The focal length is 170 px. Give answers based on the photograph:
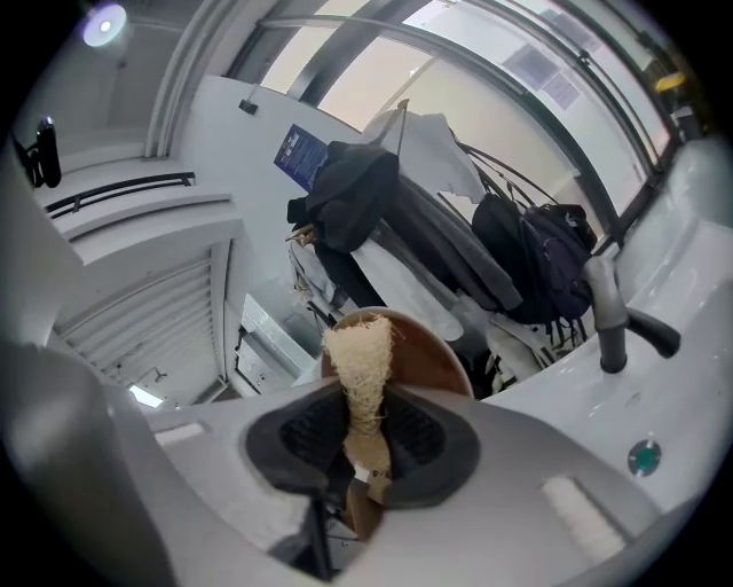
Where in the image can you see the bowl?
[433, 353]

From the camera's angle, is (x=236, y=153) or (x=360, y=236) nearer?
(x=360, y=236)

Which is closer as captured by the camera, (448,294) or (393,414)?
(393,414)

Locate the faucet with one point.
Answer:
[607, 308]

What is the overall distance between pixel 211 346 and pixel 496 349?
4491 millimetres

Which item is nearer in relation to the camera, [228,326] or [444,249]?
[444,249]

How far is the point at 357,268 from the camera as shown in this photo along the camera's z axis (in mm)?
618

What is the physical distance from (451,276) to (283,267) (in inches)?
48.01

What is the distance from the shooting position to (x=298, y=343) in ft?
3.49

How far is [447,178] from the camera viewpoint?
0.53 m

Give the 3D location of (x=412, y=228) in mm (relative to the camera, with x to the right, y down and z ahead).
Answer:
(145, -208, 530)

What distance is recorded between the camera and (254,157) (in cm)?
99.1

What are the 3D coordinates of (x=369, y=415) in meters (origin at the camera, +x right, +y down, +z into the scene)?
(0.001, 0.076, 0.092)

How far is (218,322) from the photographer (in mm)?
2277

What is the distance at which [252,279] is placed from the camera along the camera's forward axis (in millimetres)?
1556

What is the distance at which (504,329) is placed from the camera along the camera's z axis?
69.1cm

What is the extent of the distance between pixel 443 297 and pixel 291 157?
49.61 inches

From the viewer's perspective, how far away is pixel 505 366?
2.066ft

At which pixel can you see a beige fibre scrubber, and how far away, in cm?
(362, 358), 9.0 cm

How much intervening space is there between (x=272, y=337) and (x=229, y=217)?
1.14 metres
